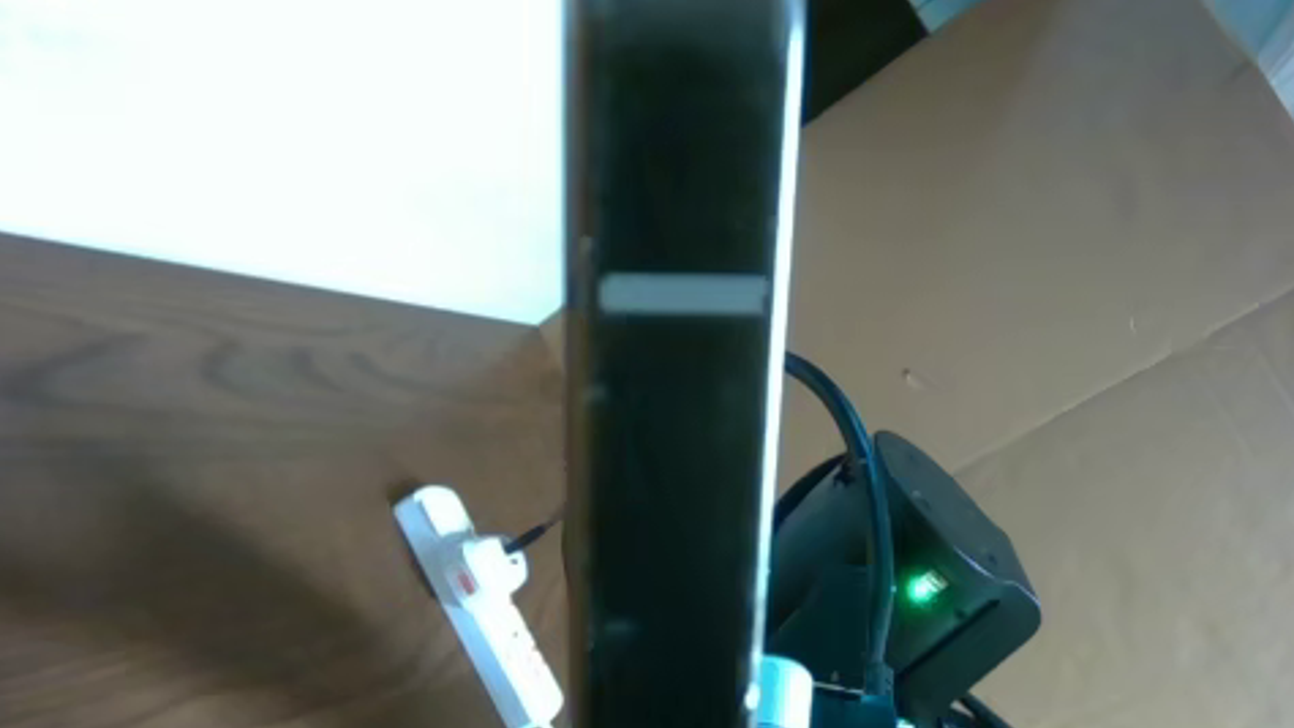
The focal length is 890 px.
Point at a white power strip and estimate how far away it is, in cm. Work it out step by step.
Location: (475, 573)
Edges: (432, 486), (554, 717)
Apparent span = √((554 − 432)² + (717 − 486)²) = 261 px
True span ≈ 20.7 cm
Distance = focal length × true span / apparent span = 890 × 20.7 / 261 = 70.6 cm
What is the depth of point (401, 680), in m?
0.61
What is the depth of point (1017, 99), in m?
0.88
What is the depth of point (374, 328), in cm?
80.8
